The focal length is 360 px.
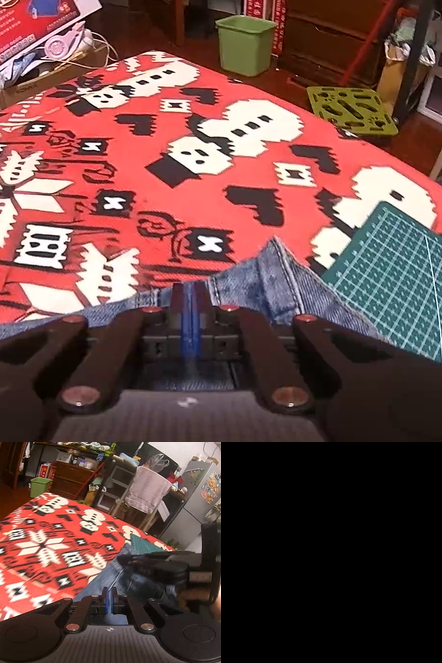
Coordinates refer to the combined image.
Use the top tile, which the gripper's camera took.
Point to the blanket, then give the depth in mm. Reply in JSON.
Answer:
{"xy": [104, 158], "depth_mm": 250}

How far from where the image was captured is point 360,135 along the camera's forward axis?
1.100 meters

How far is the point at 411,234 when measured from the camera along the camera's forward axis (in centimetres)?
21.4

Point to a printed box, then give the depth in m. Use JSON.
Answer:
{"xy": [23, 10], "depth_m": 0.969}

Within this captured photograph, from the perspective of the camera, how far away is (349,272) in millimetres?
192

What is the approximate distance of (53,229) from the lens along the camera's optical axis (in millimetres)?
201

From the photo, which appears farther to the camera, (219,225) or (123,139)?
(123,139)

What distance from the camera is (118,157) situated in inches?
9.92

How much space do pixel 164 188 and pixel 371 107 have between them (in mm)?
1198

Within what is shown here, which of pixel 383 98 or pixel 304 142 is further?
pixel 383 98

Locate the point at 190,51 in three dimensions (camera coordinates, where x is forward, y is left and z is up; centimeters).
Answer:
(167.6, 14.4, 86.2)

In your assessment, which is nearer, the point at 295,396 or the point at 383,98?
the point at 295,396

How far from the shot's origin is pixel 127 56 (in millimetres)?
1634

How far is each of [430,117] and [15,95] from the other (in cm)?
168.4

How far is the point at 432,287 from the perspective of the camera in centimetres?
18.6

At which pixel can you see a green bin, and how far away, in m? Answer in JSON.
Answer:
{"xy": [245, 43], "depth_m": 1.372}

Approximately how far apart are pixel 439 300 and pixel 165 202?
18.1cm

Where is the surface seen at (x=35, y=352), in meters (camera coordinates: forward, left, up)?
(0.069, 0.041, -0.030)

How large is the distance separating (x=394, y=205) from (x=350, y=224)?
0.154 ft

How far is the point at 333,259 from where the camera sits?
0.655 ft

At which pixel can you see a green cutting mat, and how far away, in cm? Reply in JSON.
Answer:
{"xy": [440, 298], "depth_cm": 18.0}
